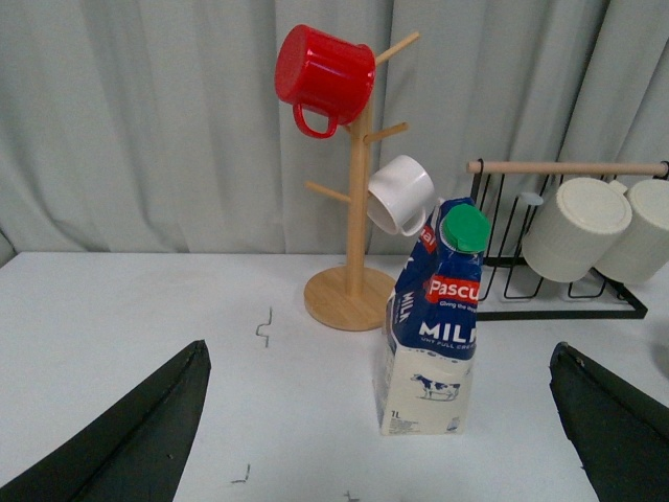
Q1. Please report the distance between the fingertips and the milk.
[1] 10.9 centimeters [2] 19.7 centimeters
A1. [2] 19.7 centimeters

